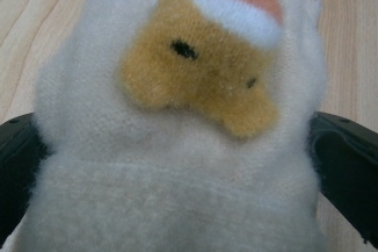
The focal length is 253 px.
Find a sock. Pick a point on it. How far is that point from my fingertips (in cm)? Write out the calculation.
Where the fingertips would meet: at (168, 116), depth ≈ 10.8 cm
Sock: at (173, 122), depth ≈ 6.5 cm
Ahead = object depth - fingertip depth = 6.5 - 10.8 = -4.3 cm
Right of the fingertips ≈ -0.1 cm
Down from the fingertips ≈ 0.3 cm
Total distance = √(ahead² + right² + down²) = √((-4.3)² + (-0.1)² + 0.3²) = 4.3 cm
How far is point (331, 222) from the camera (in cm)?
8.6
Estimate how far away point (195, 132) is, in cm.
6.6
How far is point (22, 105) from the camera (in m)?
0.104
